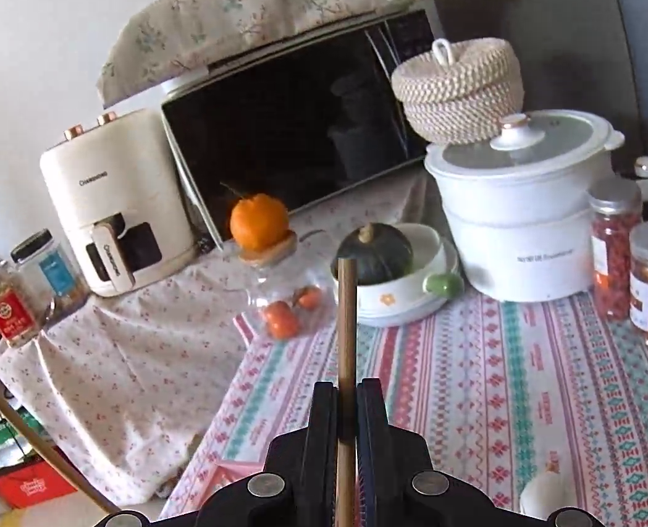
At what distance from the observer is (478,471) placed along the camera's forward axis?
1.168 feet

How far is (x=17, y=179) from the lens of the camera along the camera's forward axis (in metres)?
0.877

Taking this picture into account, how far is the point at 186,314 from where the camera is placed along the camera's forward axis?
79.5 cm

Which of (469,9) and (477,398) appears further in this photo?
(469,9)

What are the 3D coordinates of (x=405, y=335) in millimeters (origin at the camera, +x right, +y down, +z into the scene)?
(101, 90, 561)

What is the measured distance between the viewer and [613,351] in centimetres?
40.1

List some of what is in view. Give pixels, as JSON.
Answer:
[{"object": "darker wooden chopstick", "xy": [346, 348]}]

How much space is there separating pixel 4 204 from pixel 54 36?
402 mm

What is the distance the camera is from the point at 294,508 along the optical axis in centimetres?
7.6

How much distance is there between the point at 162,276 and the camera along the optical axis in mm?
775

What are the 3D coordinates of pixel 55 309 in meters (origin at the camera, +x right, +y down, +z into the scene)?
(-0.511, 0.086, 0.759)

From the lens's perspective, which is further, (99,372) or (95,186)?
(99,372)

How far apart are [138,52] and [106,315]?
457mm

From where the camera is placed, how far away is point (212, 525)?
67 mm

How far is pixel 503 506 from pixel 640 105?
579mm

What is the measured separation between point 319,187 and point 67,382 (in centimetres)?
59.4

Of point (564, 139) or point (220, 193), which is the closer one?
point (564, 139)

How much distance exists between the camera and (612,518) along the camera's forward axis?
25.9cm
